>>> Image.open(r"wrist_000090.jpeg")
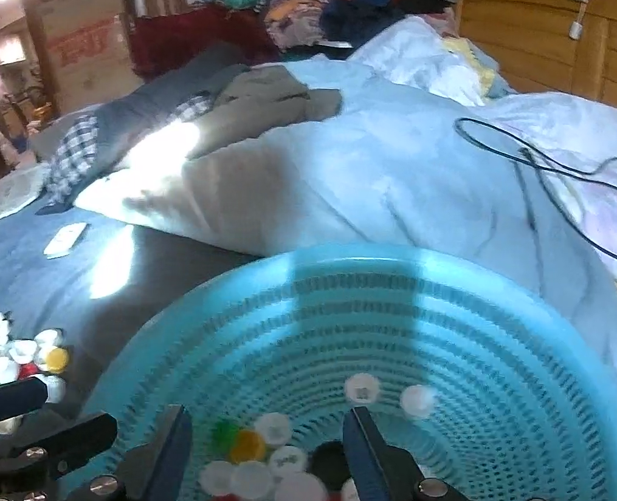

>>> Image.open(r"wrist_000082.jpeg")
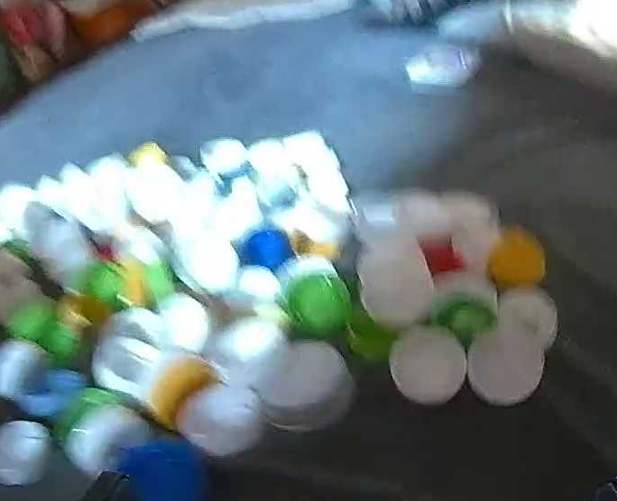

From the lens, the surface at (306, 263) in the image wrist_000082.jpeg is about 10.8 in away.
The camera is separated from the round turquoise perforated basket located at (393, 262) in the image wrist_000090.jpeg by 12.1 in.
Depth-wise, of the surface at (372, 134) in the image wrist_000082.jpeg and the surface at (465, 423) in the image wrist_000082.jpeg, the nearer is the surface at (465, 423) in the image wrist_000082.jpeg.
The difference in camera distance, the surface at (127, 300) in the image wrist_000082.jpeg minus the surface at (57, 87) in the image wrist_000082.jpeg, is -17.9 in.
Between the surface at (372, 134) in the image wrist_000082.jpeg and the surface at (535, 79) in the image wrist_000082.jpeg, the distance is 8.1 in.
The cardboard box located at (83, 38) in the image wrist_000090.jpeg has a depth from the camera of 51.0 in.
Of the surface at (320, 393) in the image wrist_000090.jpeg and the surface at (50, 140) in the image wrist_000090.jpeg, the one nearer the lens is the surface at (320, 393) in the image wrist_000090.jpeg.
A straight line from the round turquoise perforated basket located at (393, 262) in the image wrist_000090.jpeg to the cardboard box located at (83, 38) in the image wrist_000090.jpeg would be 70.1 in long.
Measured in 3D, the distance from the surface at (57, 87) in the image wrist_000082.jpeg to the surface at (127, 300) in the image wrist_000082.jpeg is 23.4 in.
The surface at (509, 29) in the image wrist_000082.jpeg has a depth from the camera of 22.8 in.
